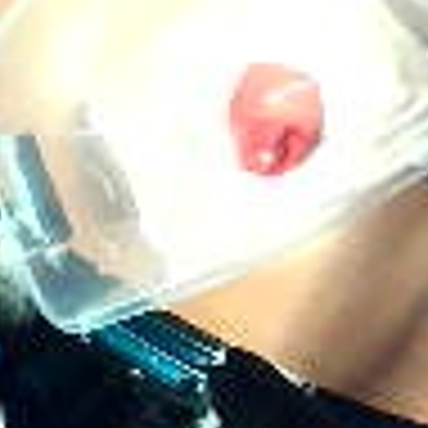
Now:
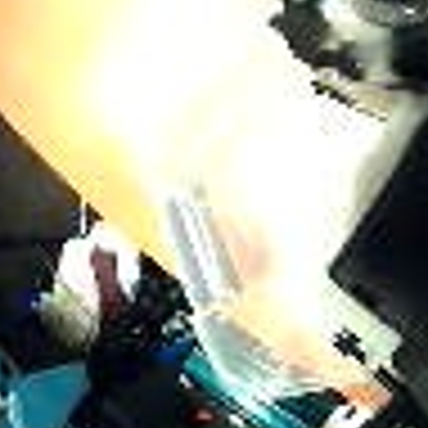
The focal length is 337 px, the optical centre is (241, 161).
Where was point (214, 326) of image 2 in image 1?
[39, 266]
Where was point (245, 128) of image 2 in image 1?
[90, 79]
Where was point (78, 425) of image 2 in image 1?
out of view
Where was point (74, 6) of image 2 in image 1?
out of view
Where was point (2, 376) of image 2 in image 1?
out of view
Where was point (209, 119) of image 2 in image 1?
[43, 72]
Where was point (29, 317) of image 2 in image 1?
out of view
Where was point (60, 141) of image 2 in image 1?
out of view
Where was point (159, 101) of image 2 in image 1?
out of view
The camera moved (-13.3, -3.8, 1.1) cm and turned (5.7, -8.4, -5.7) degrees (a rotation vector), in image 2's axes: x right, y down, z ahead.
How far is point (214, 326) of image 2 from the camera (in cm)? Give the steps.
In image 1: (39, 266)
Lens distortion: too large to triangulate
Depth ≈ 28.5 cm
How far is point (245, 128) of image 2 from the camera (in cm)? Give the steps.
In image 1: (90, 79)
Lens distortion: too large to triangulate
Depth ≈ 44.7 cm
